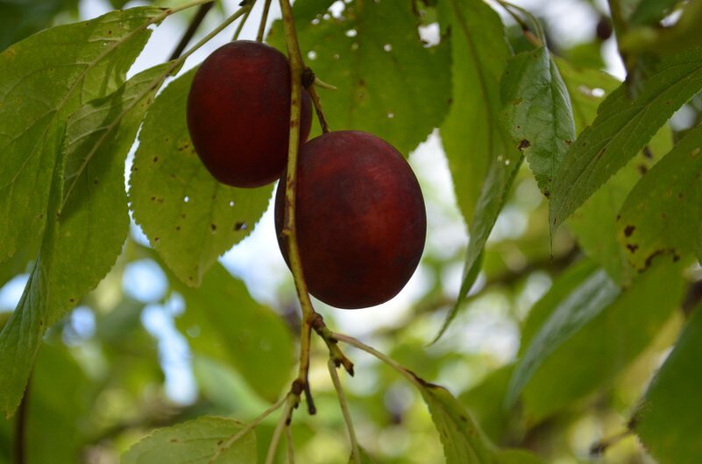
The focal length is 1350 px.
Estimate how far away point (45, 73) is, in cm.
31.3
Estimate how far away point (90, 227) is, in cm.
32.6
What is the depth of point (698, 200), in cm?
36.4
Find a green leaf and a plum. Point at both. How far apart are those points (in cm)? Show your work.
Green leaf: pixel (185, 193), depth ≈ 34.9 cm
Plum: pixel (354, 218), depth ≈ 28.5 cm
Gap across the image ≈ 4.4 cm
Depth gap = 34.9 - 28.5 = 6.4 cm
Distance = √(gap across the image² + depth gap²) = √(4.4² + 6.4²) = 7.8 cm
